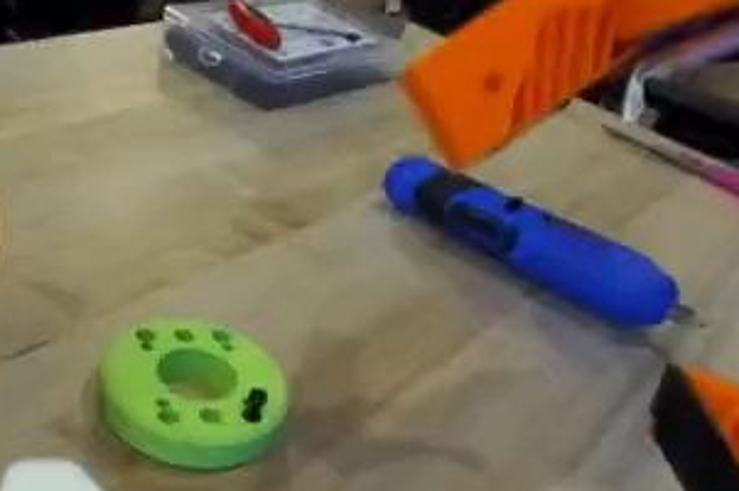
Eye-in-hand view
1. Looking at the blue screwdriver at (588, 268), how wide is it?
1.7 inches.
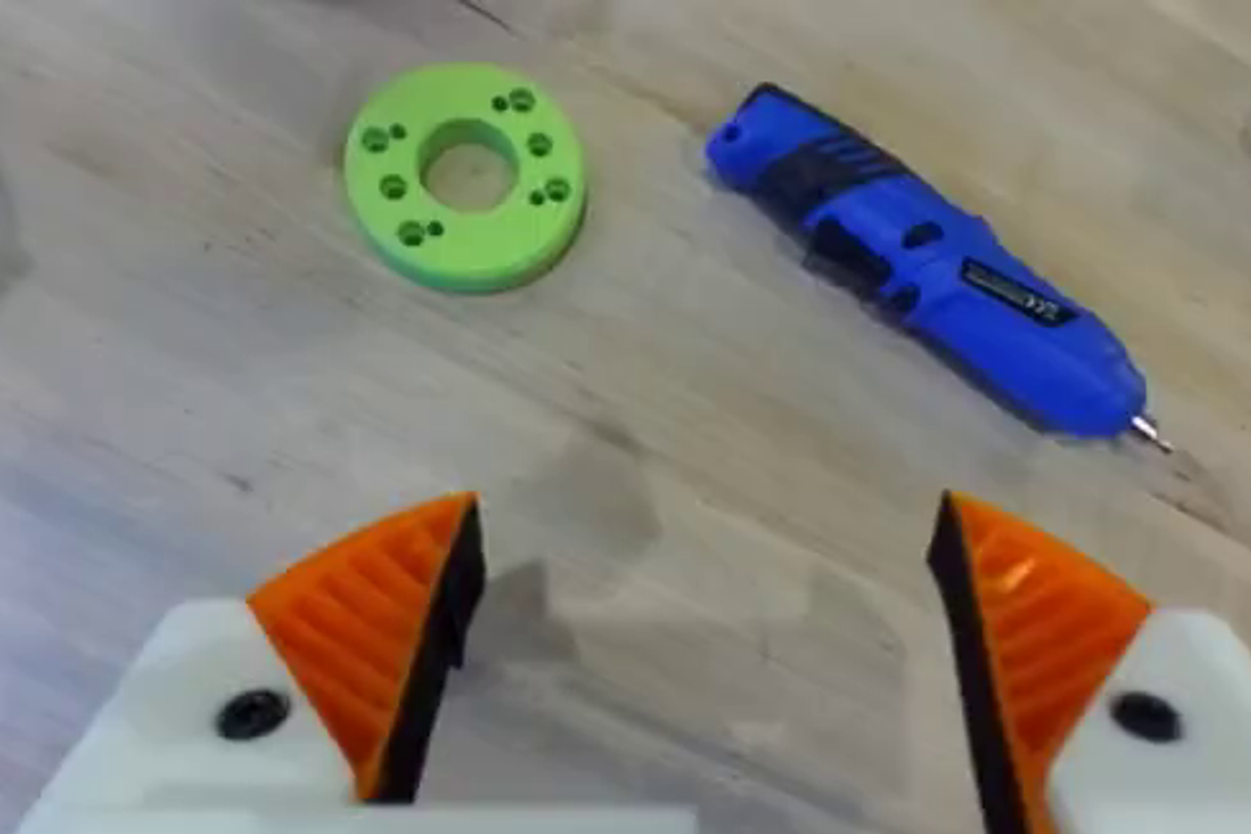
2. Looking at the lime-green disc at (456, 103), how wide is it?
3.5 inches.
